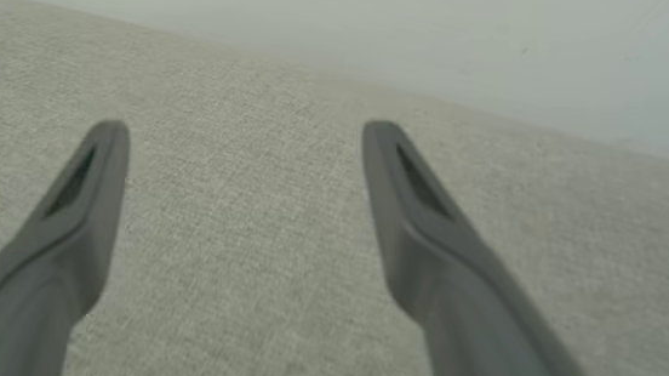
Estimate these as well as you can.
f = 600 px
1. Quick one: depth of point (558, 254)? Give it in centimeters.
22.1 centimeters.
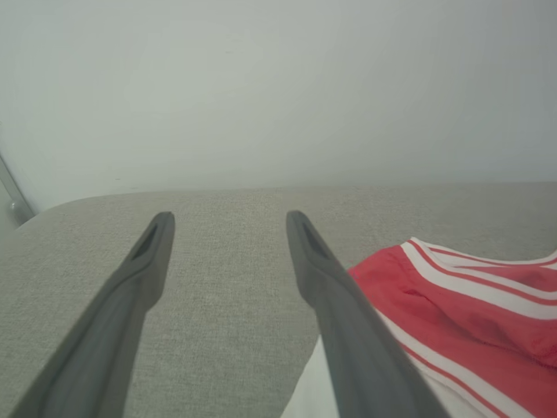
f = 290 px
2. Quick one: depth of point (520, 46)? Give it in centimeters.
47.2 centimeters.
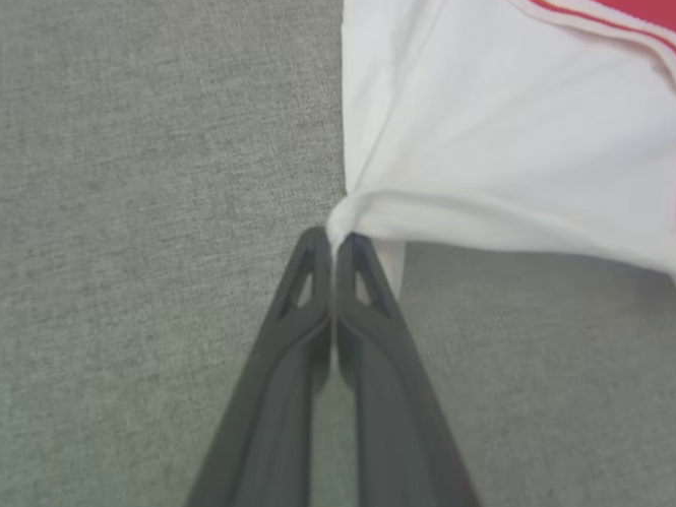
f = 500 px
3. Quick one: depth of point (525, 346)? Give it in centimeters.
13.9 centimeters.
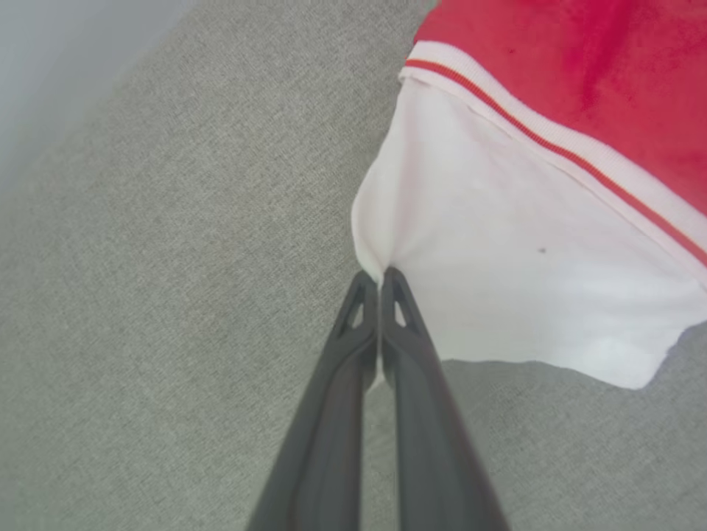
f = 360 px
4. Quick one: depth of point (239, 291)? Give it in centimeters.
17.3 centimeters.
